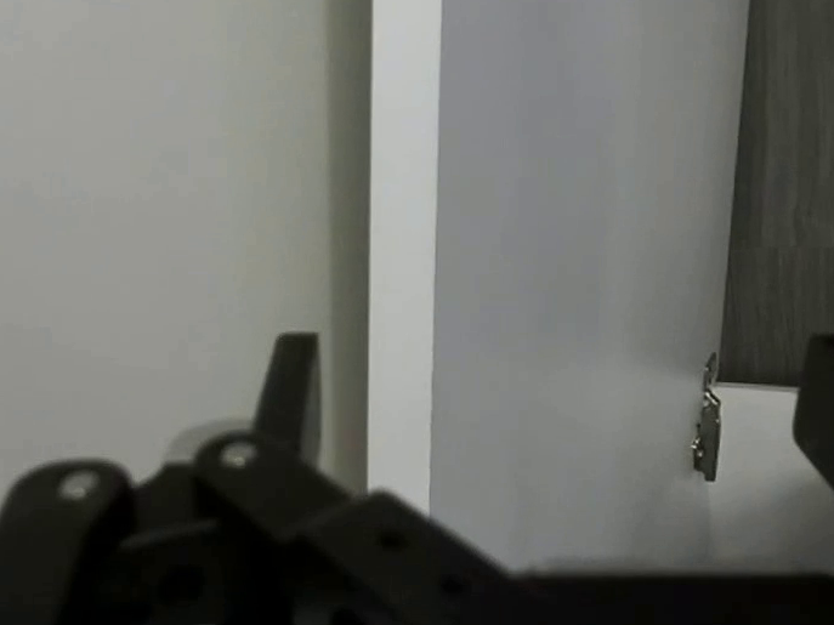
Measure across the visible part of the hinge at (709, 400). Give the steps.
Real size ≈ 12.8 cm
Edges: (702, 475), (715, 353)
Apparent size = √((715 - 702)² + (475 - 353)²) = 123 px
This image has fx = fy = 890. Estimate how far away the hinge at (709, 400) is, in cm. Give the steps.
Depth = focal length × real size / apparent size = 890 × 12.8 / 123 = 92.6 cm
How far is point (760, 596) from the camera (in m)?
0.09
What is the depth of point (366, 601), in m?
0.09
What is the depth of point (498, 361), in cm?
28.0
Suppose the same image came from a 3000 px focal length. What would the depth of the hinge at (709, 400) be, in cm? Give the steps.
Depth = focal length × real size / apparent size = 3000 × 12.8 / 123 = 312.2 cm
